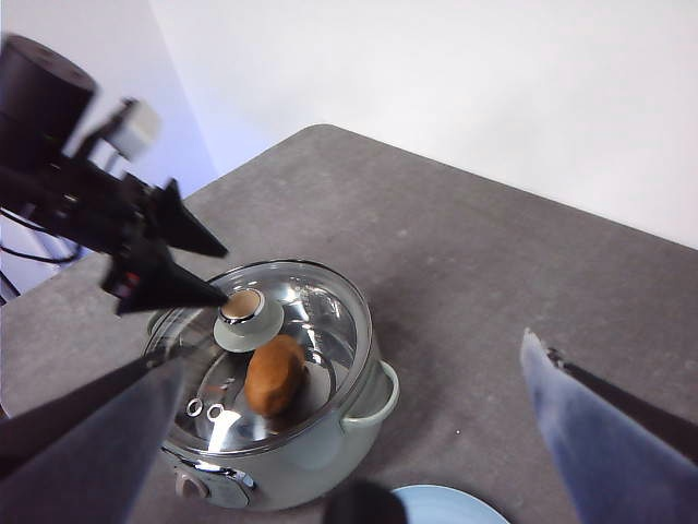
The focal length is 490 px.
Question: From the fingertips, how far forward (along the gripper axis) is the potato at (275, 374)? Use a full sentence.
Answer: The gripper's remaining advance to be level with the potato at (275, 374) is 32.1 cm.

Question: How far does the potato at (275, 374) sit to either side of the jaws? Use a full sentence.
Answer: The arm's lateral step to align the jaws with the potato at (275, 374) is 8.5 cm left.

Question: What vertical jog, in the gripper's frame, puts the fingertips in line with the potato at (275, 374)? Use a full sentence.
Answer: To bring the jaws onto the potato at (275, 374) vertically in the wrist view, the gripper should travel 22.5 cm down.

